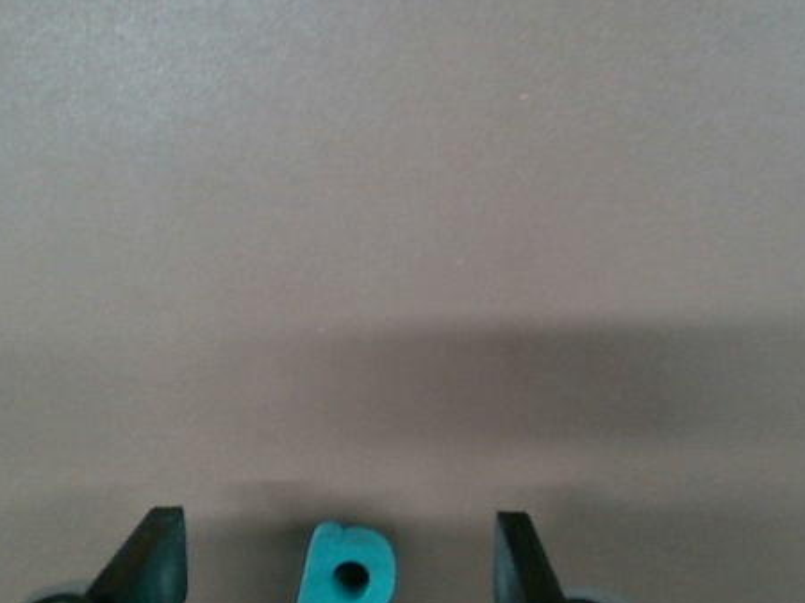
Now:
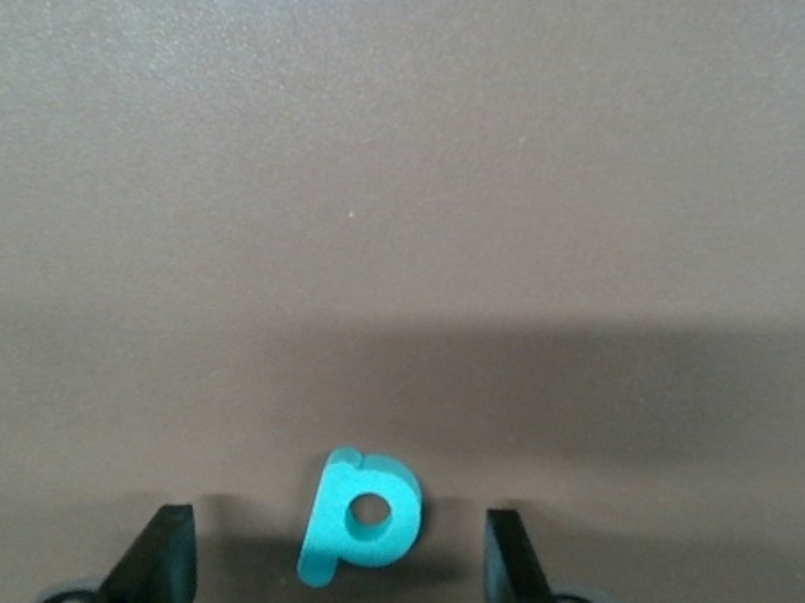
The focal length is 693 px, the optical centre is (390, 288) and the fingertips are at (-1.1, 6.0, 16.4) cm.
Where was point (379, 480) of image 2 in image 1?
[357, 550]
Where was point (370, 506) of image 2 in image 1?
[352, 572]
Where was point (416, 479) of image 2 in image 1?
[391, 539]
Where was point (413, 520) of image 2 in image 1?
[389, 581]
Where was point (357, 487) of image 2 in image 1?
[340, 557]
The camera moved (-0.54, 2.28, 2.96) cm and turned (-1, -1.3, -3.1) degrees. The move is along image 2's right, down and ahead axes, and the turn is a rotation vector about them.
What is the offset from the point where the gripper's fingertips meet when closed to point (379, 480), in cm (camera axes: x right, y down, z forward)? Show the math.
Same point in image 1: (357, 550)
Lens distortion: small
With the camera's turn undone = (357, 550) rotated by (1, 1.3, 3.1) degrees = (359, 534)
Shift in y = 534 - 480 = 54 px
Pixels from centre = 534 - 288 = 246 px
Depth = (focal length * move down - pixels from centre * move ahead) / shift = (693 * 2.28 - 246 * 2.96) / 54 = (1580.04 - 728.16) / 54 = 851.88 / 54 = 15.8 cm
Right of the camera = (x - centre x) * depth / focal length = (379 - 390) * 15.8 / 693 = -0.3 cm
Down from the camera = (y - centre y) * depth / focal length = (480 - 288) * 15.8 / 693 = 4.4 cm
Offset = (right, down, depth) - fingertips = (-0.3, 4.4, 15.8) - (-1.1, 6.0, 16.4) = (0.8, -1.6, -0.6) cm
Would the fingertips close on that exact spot? maybe
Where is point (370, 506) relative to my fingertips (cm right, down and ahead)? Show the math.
Same point in image 1: (352, 572)
Lens distortion: small
With the camera's turn undone = (352, 572) rotated by (1, 1.3, 3.1) degrees = (353, 556)
Shift in y = 556 - 506 = 50 px
Pixels from centre = 556 - 288 = 268 px
Depth = (focal length * move down - pixels from centre * move ahead) / shift = (693 * 2.28 - 268 * 2.96) / 50 = (1580.04 - 793.28) / 50 = 786.76 / 50 = 15.7 cm
Right of the camera = (x - centre x) * depth / focal length = (370 - 390) * 15.7 / 693 = -0.5 cm
Down from the camera = (y - centre y) * depth / focal length = (506 - 288) * 15.7 / 693 = 4.9 cm
Offset = (right, down, depth) - fingertips = (-0.5, 4.9, 15.7) - (-1.1, 6.0, 16.4) = (0.6, -1.1, -0.7) cm
Would the fingertips close on that exact spot? maybe
